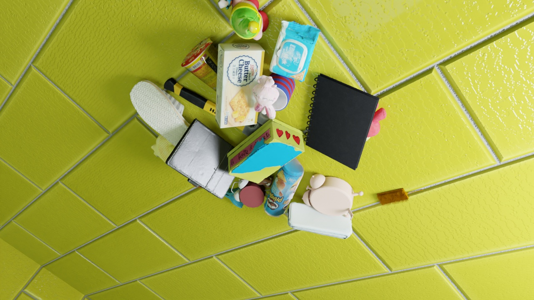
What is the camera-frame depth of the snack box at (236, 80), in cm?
96.6
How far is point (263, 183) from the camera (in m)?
1.219
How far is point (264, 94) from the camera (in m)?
0.904
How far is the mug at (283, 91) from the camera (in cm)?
99.0
